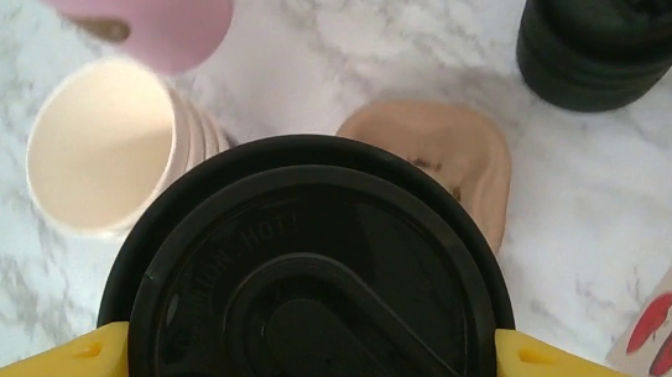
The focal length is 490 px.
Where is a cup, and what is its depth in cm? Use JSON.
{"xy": [116, 135], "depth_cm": 26.8}
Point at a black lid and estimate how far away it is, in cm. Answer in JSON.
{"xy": [323, 299], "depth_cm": 9.0}
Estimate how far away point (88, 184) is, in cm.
25.4
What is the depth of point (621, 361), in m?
0.27
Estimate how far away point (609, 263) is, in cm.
29.4
